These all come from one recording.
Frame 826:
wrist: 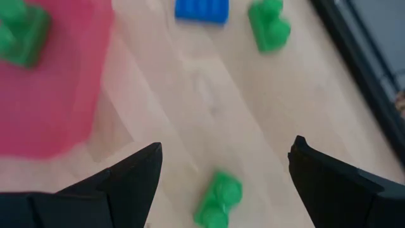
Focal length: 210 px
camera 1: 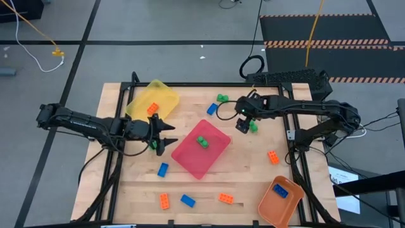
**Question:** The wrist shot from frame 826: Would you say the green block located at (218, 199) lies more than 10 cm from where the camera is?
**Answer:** Yes

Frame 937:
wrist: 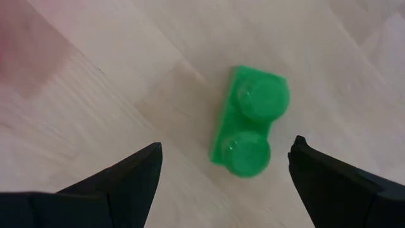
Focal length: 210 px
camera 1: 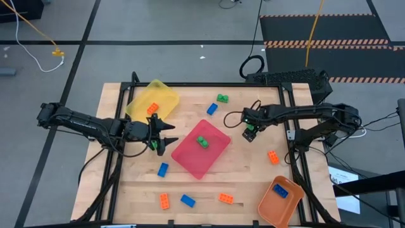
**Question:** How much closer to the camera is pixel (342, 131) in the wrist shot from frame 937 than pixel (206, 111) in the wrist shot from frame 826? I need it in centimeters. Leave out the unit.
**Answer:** 10.0

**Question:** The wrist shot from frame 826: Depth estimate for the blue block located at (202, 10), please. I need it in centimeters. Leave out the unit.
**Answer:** 23.7

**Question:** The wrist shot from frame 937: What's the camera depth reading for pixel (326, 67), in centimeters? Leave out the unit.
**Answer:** 14.1

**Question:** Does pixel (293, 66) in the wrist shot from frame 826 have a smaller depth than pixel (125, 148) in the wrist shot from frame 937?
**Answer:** No

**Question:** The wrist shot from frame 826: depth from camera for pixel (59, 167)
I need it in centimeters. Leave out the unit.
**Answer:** 21.8

